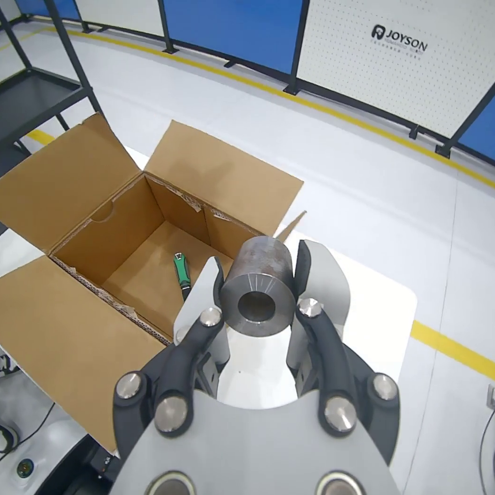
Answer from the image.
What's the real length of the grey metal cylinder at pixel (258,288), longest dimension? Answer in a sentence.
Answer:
Based on the photo, the length of the grey metal cylinder at pixel (258,288) is estimated at 5.2 cm.
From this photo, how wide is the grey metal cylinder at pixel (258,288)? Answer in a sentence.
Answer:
A grasp on the grey metal cylinder at pixel (258,288) requires a jaw opening of about 3.5 cm.
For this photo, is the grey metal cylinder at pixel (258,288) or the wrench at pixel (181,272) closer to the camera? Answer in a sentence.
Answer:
The grey metal cylinder at pixel (258,288) and the wrench at pixel (181,272) differ in depth, and the closer of them is the grey metal cylinder.
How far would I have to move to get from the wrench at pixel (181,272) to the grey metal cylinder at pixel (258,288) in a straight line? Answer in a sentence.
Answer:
Between the wrench at pixel (181,272) and the grey metal cylinder at pixel (258,288), the distance is 43.9 cm.
